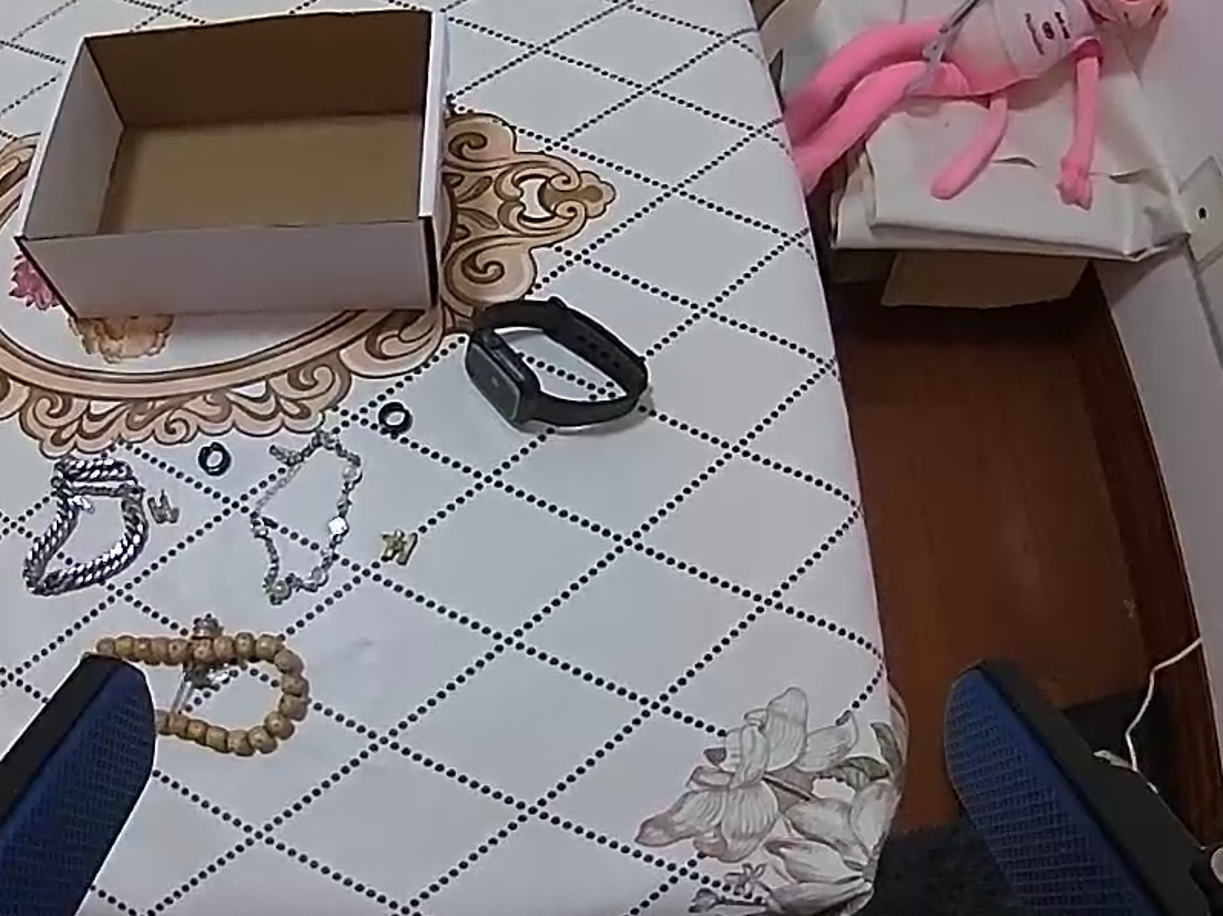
If this were one lens of a stereo pair, which would show the larger disparity between left and right images: the pink plush toy or the black watch?
Answer: The black watch
With left and right reversed by mistake, which of the black watch or the pink plush toy would be picked as 'the one on the left'?
Answer: The pink plush toy
Tearing strips off a print of this image starting at its bottom, which of the black watch or the pink plush toy is torn away first?
Answer: The black watch
To stack the pink plush toy on top of the black watch, which way across the picture must the pink plush toy be moved, right or left?
Answer: Left
Suppose the lens is sharp at the distance of the pink plush toy. Is the black watch blurry from being behind the focus or in front of the focus?
Answer: In front of the focus
